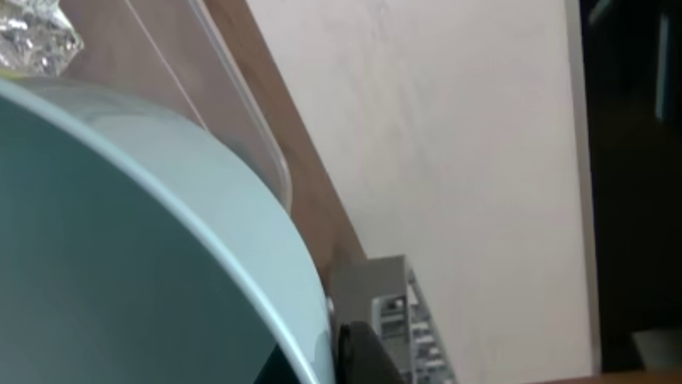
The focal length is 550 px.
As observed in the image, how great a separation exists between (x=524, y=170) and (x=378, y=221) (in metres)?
0.234

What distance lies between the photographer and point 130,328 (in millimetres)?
118

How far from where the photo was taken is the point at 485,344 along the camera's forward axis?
1.139 m

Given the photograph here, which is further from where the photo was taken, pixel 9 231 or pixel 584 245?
pixel 584 245

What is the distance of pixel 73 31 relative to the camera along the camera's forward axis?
0.766ft

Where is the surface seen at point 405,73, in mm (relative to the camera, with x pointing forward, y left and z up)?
(690, -81, 150)

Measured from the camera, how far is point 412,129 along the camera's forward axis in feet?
2.465

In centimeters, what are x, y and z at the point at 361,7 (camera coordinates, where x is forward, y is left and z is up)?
(62.7, -2.4, 21.4)

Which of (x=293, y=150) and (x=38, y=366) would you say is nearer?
(x=38, y=366)

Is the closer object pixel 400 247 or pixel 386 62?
pixel 386 62

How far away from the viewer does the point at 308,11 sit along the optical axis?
0.632 m

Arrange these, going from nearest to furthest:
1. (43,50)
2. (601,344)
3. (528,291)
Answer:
(43,50) → (528,291) → (601,344)

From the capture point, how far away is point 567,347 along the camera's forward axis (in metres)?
1.165

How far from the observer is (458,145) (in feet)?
2.528

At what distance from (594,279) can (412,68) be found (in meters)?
0.593

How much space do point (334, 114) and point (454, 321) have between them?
54.1cm

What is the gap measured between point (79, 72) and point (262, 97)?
1.068ft

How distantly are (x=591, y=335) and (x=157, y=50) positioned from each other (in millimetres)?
1104

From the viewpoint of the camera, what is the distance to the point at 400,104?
72.2 cm

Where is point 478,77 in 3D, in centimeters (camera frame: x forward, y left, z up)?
(69.5, -17.4, 14.6)

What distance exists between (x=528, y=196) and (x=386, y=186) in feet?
0.711

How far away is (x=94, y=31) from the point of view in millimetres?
279

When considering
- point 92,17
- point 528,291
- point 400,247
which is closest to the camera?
point 92,17
